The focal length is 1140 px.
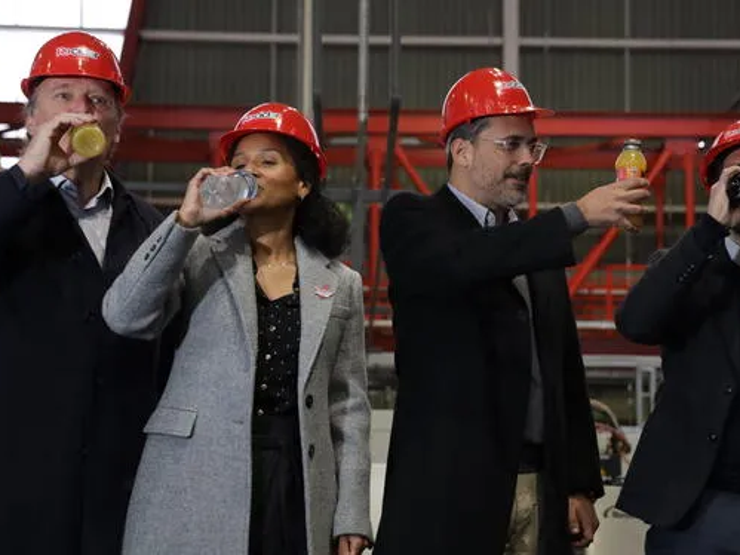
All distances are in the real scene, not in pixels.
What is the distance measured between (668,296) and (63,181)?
1.51 meters

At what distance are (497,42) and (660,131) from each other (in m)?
5.34

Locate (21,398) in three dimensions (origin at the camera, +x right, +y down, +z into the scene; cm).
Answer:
(-78, 27, 260)

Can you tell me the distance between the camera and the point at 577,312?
13.7 meters

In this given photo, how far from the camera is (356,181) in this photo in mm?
8392

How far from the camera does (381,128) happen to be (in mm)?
11628

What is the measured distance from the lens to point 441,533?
8.82 feet

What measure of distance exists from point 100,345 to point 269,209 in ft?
1.90

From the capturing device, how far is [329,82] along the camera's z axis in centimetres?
1688

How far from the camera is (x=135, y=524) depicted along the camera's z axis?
2.67 m

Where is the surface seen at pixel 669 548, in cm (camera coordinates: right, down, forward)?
(78, 70, 293)

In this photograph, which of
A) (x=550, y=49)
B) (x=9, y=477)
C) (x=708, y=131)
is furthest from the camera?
(x=550, y=49)

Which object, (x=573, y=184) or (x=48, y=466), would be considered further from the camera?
(x=573, y=184)

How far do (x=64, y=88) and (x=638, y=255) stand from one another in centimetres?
1448

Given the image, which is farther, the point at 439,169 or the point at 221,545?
the point at 439,169

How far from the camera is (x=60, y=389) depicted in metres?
2.62

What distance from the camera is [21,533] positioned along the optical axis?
255 centimetres

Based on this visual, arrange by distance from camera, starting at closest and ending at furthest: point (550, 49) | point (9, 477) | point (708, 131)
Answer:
point (9, 477)
point (708, 131)
point (550, 49)

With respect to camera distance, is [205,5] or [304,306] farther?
[205,5]

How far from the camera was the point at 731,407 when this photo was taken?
2.89 metres

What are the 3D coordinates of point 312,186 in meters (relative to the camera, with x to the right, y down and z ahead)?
(-0.16, -0.25, 3.12)

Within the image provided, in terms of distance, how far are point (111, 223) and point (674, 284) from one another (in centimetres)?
140

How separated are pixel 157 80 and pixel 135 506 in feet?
49.2
